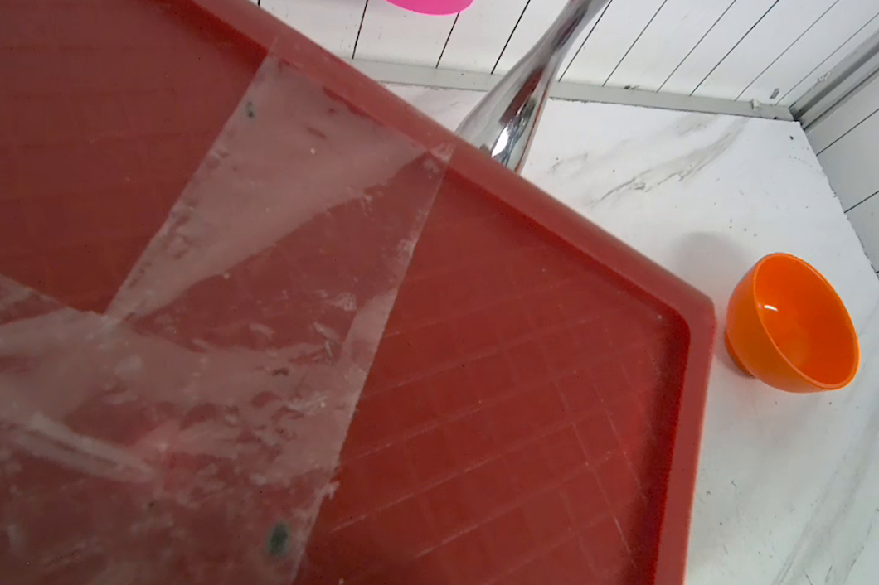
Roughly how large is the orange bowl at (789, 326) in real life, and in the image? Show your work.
True size ≈ 10.9 cm
Edge pixels: (735, 289), (856, 370)
Apparent size = √((856 − 735)² + (370 − 289)²) = 146 px
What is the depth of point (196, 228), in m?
0.11
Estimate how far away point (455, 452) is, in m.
0.11
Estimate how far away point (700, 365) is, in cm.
14.0
